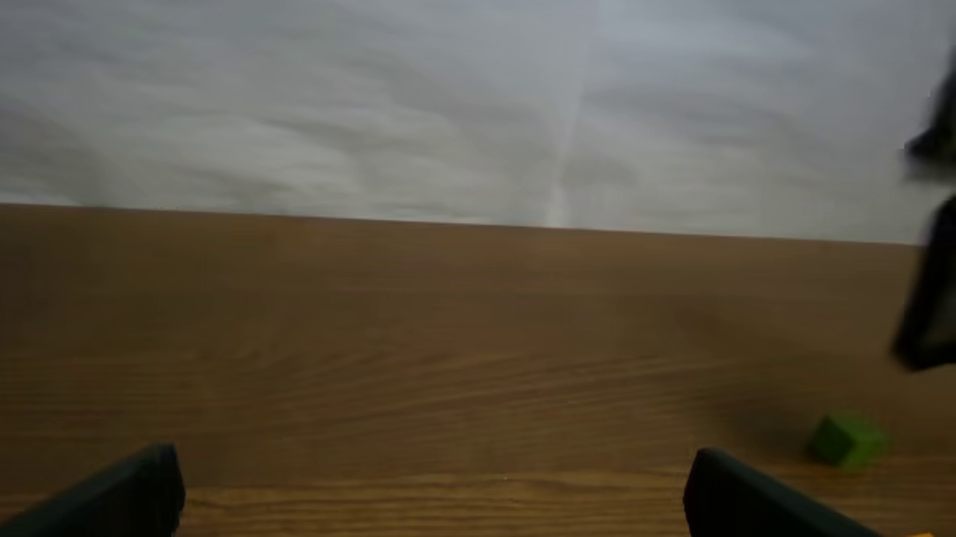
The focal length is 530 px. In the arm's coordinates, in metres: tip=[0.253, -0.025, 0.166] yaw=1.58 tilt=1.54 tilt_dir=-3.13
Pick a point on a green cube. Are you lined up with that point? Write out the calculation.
Green cube: at (850, 440)
Going straight down, the gripper lands: below the image
Error right in the image ≈ 0.289 m
Error up in the image ≈ 0.208 m
Image right, in the arm's axes = (cos(yaw), sin(yaw)) = (cos(1.58), sin(1.58)) = (-0.009, 1.000)
Image up, in the arm's axes = (-sin(yaw), cos(yaw)) = (-1.000, -0.009)
Move = error right · image right + error up · image up = 0.289 · (-0.009, 1.000) + 0.208 · (-1.000, -0.009) = (-0.211, 0.287) m
Goal = tip + move = (0.253, -0.025) + (-0.211, 0.287) = (0.042, 0.262) m
Distance to move = √((-0.211)² + 0.287²) = 0.356 m
Lined up (within 0.02 m)? 0.356 ≥ 0.02, so no
